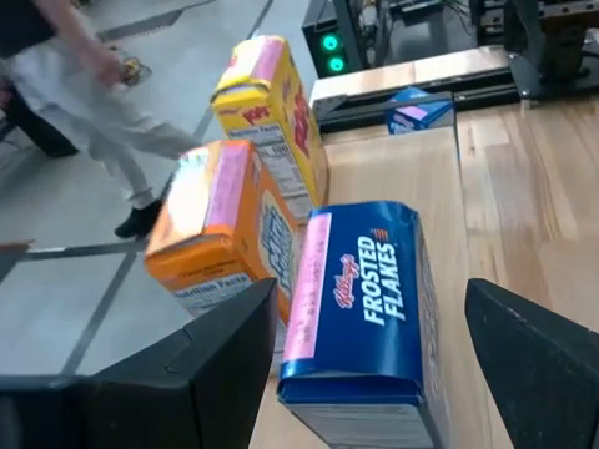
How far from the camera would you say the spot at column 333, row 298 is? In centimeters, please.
Somewhere near 12.0 cm.
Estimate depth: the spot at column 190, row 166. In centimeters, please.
Depth: 20.0 cm.
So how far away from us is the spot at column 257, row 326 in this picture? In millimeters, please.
Estimated at 87 mm.
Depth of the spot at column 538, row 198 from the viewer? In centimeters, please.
It's roughly 44.3 cm from the lens.
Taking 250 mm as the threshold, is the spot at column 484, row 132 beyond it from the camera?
yes
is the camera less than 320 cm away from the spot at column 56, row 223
yes
